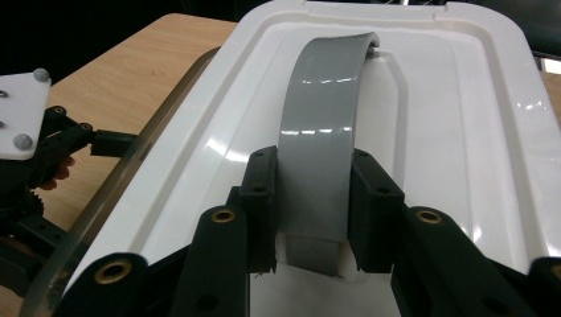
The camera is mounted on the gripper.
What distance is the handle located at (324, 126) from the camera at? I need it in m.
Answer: 0.092 m
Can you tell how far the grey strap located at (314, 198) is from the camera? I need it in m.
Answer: 0.091 m
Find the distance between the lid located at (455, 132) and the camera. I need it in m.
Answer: 0.131 m
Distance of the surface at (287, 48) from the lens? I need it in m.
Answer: 0.188 m
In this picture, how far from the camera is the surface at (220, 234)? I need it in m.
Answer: 0.063 m
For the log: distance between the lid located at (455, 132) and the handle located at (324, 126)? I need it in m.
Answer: 0.078 m
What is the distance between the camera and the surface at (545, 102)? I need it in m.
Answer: 0.123 m
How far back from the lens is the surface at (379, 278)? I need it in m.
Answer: 0.094 m
